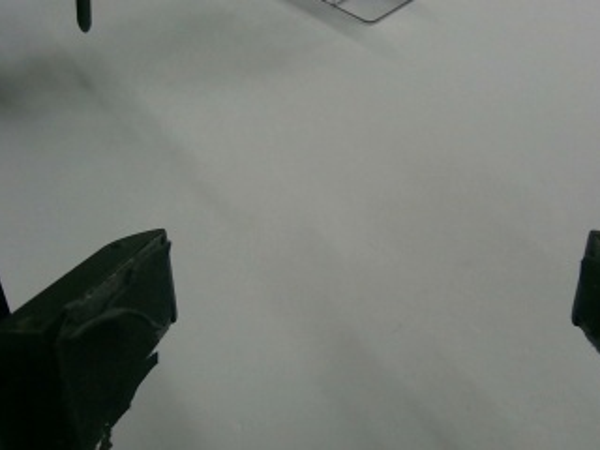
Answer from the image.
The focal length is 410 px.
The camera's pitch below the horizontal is 56°.
